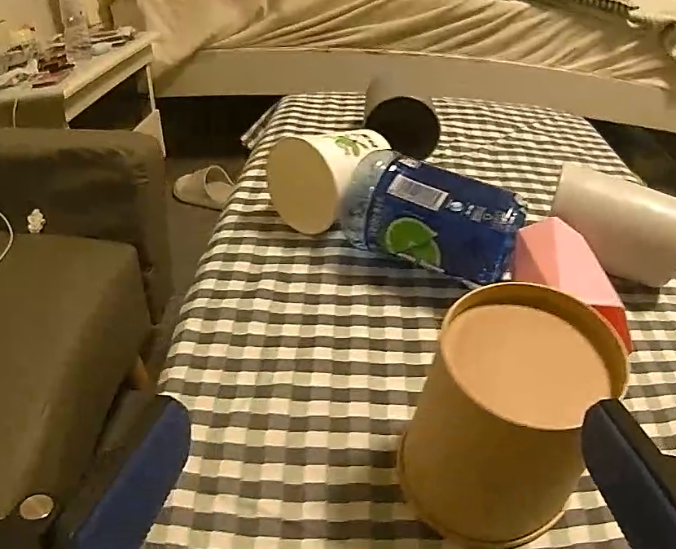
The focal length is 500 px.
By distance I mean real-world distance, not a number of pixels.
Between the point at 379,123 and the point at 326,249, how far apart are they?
0.481 feet

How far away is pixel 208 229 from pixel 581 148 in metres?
0.972

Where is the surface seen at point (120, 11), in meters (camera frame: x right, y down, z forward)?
(-0.667, -0.768, 1.247)

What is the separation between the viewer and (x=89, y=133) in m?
0.701

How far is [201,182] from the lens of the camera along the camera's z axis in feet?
4.553

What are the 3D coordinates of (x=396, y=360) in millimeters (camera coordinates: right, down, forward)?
(32, 48, 277)

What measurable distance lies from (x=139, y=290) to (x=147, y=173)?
18.9 cm

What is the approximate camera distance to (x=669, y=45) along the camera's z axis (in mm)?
1099

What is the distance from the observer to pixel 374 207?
1.012 feet

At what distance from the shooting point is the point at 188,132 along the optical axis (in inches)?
65.55

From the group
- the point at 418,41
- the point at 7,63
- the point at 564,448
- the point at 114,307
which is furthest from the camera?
the point at 418,41

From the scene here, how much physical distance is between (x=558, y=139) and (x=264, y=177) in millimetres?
333

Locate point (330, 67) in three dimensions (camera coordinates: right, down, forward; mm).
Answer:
(-29, -559, 1278)

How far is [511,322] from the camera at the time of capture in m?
0.189

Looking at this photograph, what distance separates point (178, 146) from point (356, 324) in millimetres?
1497

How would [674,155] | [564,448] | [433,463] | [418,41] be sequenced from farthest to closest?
[674,155] → [418,41] → [433,463] → [564,448]

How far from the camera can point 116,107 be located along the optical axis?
3.914 feet

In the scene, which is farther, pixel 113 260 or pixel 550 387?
pixel 113 260

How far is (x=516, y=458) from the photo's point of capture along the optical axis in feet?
0.507

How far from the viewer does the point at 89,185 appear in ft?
2.285

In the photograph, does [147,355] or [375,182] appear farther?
[147,355]

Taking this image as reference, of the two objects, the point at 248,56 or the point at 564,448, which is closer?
the point at 564,448

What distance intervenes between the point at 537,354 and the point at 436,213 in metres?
0.134
